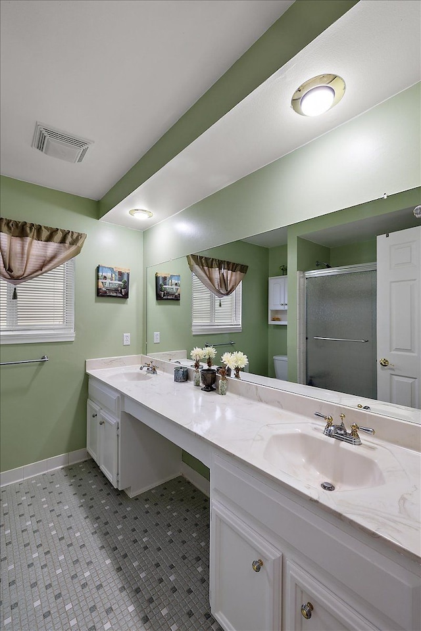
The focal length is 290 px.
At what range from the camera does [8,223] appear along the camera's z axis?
226 centimetres

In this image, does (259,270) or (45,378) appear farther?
(45,378)

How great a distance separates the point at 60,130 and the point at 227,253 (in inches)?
49.9

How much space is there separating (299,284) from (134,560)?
1.79 meters

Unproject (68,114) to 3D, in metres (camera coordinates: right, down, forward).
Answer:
(-0.80, -1.13, 1.60)

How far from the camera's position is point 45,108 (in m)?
1.56

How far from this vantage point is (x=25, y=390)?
2379 mm

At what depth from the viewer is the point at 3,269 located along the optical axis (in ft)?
7.23

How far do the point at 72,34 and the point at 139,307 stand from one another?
217 centimetres

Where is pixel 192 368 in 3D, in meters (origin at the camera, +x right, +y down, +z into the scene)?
(-0.15, 0.43, 2.33)

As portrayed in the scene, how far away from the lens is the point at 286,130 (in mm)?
1392

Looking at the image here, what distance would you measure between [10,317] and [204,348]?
159cm

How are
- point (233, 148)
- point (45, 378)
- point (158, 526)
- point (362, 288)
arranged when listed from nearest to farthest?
1. point (362, 288)
2. point (233, 148)
3. point (158, 526)
4. point (45, 378)

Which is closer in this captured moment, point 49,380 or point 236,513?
point 236,513

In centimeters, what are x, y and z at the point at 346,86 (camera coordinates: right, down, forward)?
(54, -90, 113)

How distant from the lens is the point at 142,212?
2.52 m

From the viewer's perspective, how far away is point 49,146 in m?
1.85

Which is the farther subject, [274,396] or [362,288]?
[274,396]

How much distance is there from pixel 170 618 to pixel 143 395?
1.06 metres

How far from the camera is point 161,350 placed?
2.76m

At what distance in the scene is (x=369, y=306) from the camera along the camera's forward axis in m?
1.28

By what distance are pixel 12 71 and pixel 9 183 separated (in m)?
1.18

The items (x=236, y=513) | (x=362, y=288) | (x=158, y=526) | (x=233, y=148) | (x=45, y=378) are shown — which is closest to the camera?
(x=236, y=513)
